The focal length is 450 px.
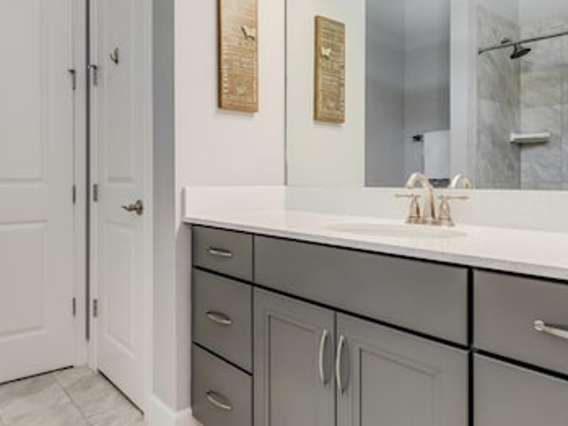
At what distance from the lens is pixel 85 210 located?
2236 millimetres

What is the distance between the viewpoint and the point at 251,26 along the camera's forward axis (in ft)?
5.93

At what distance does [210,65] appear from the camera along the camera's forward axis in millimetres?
1675

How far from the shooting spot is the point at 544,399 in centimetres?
83

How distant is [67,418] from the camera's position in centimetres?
178

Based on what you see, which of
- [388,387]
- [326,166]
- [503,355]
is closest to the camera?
[503,355]

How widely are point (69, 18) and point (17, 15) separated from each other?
24 cm

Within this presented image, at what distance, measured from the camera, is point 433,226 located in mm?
1459

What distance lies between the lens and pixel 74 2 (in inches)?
83.9

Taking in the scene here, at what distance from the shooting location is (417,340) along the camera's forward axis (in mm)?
987

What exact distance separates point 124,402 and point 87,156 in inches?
47.2

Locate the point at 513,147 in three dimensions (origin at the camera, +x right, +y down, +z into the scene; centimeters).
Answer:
(65, -20, 139)

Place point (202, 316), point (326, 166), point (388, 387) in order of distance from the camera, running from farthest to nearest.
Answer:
point (326, 166) > point (202, 316) > point (388, 387)

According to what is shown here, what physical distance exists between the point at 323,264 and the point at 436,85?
83cm

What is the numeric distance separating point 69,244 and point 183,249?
923 mm

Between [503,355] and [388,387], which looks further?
[388,387]

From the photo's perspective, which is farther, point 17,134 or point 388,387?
point 17,134

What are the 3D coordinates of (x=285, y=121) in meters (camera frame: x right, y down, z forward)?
(0.00, -0.41, 1.97)

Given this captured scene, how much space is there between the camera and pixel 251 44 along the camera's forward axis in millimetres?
1809

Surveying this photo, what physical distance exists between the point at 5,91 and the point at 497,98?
2039mm

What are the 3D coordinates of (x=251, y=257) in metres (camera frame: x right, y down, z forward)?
(-0.11, 0.13, 1.38)

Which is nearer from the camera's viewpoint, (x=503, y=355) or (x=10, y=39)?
(x=503, y=355)

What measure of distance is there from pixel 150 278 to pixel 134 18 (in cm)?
109
